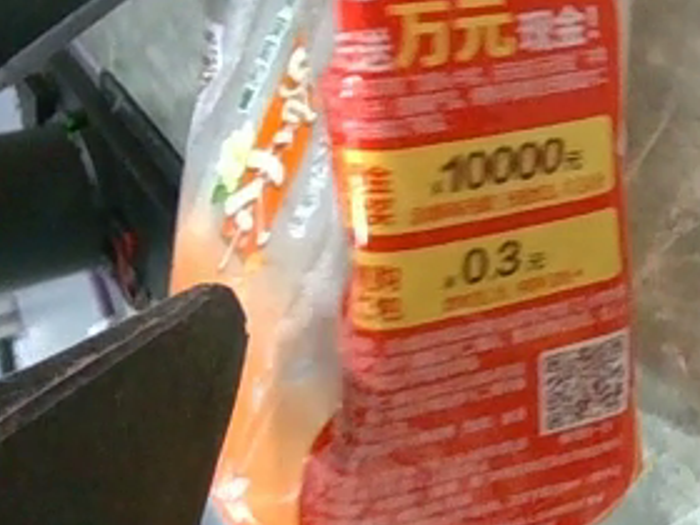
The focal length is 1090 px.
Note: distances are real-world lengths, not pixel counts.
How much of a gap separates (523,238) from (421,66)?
27mm

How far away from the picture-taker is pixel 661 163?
0.179 meters

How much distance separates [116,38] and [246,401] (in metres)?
0.307

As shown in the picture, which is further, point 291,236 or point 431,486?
point 291,236

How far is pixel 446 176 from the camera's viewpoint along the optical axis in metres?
0.135

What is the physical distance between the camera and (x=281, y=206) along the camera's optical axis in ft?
0.584

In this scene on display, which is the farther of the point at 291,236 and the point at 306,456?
the point at 291,236

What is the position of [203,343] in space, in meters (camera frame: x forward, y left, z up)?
(0.144, 0.017, -0.010)

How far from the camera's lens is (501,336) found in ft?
0.475

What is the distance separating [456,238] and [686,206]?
0.187 ft

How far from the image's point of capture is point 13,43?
22.5 cm

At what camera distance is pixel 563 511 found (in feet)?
0.518

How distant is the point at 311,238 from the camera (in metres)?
0.168

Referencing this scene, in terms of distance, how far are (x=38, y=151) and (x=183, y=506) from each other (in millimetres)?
336

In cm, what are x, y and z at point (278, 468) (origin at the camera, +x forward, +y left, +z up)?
(15.6, 0.9, -2.8)

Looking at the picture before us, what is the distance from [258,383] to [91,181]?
0.307 m

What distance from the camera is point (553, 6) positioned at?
0.132m

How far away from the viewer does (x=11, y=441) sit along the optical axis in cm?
10.2

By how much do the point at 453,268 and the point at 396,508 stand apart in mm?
35

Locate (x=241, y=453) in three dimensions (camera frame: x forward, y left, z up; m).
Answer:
(0.165, 0.014, -0.027)
